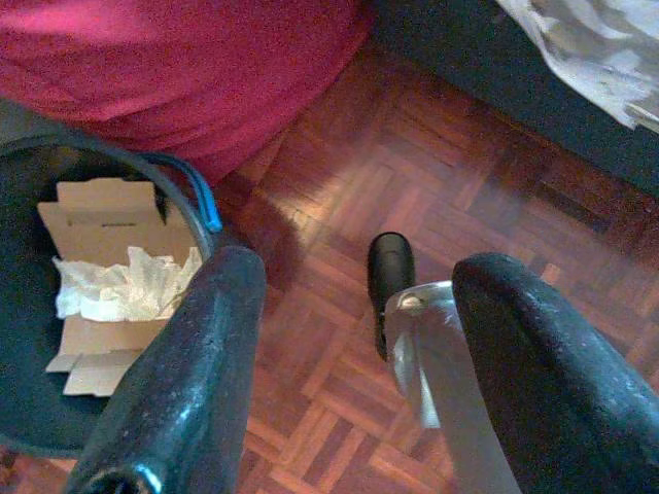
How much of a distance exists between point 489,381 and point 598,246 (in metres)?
0.662

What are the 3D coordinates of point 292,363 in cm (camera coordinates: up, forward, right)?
(-18.9, 66.5, -5.8)

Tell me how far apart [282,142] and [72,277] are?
347 mm

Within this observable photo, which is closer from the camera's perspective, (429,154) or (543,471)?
(543,471)

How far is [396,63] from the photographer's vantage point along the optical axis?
61.9 cm

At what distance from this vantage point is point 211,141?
47.7cm

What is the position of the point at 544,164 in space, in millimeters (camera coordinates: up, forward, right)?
(124, 621, 327)

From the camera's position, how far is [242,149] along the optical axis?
55.4cm

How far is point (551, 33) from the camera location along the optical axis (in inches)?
14.59

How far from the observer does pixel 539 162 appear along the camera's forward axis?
0.621m

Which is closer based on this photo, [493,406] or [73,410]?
[493,406]

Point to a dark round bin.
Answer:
(27, 309)

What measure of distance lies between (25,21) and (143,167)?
0.464 ft

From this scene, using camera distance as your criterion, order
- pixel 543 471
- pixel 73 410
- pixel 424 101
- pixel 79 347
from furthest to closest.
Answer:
pixel 424 101 > pixel 79 347 > pixel 73 410 > pixel 543 471

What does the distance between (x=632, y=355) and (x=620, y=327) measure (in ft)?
0.157

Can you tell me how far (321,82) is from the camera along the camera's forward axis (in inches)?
23.01

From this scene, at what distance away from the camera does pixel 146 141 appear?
0.410 meters

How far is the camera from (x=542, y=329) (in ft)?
0.218
